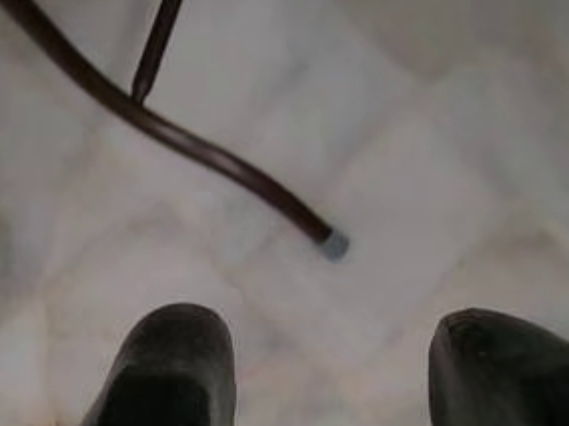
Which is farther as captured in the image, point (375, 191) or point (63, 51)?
point (375, 191)

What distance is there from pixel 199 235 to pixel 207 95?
0.163 metres

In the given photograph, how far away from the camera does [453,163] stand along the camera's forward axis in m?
0.847

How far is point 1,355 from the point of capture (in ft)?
2.340

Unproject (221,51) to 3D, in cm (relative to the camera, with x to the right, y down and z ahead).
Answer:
(-6.9, -17.2, 87.6)

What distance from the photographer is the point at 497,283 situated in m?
0.790

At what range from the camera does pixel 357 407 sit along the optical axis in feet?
2.345

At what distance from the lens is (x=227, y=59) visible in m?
0.872

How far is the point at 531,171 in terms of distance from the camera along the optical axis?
85.6cm

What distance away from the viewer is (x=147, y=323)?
0.331 ft

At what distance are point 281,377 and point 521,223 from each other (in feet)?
0.968

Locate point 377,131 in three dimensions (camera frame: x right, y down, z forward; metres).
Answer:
(0.095, -0.083, 0.852)

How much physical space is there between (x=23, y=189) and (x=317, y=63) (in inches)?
13.24

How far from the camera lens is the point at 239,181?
0.697 m

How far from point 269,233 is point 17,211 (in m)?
0.251

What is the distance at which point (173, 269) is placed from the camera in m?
0.760

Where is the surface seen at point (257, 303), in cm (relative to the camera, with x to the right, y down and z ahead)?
(-2.6, 8.5, 75.1)

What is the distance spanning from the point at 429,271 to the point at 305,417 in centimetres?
18.9

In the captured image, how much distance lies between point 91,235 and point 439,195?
1.146ft
